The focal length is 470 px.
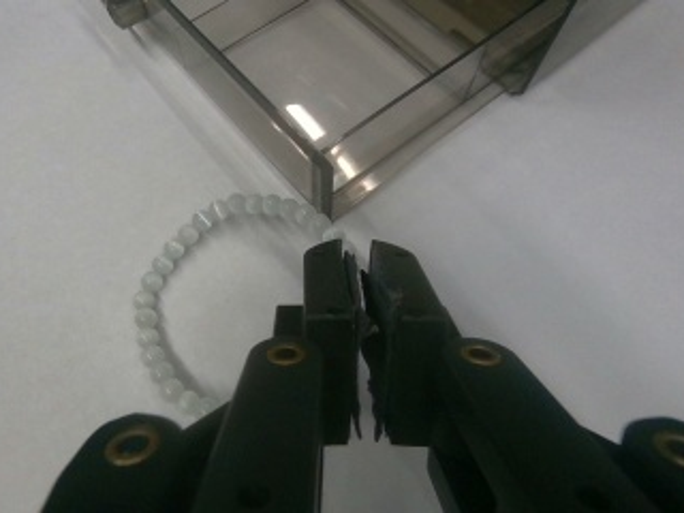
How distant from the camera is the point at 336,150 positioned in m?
0.12

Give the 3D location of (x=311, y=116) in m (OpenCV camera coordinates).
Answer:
(-0.011, -0.048, 0.158)

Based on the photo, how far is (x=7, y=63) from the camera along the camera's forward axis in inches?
6.31

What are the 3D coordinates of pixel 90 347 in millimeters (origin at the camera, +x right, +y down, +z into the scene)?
(-69, 25, 122)

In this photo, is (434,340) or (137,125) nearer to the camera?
(434,340)

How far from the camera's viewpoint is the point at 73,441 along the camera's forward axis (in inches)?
4.45

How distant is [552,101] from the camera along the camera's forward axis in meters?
0.17

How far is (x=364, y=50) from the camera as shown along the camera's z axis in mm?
172

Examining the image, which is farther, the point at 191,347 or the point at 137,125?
the point at 137,125

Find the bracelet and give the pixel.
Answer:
(167, 257)

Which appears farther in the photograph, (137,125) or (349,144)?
(137,125)

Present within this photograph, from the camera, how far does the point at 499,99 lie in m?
0.17

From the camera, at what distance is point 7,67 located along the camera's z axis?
0.524 ft

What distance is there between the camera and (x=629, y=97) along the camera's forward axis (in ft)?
0.56

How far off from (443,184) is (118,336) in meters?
0.11

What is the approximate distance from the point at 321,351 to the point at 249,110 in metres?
0.09

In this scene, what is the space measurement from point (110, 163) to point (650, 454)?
0.501ft

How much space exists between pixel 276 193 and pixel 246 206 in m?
0.01
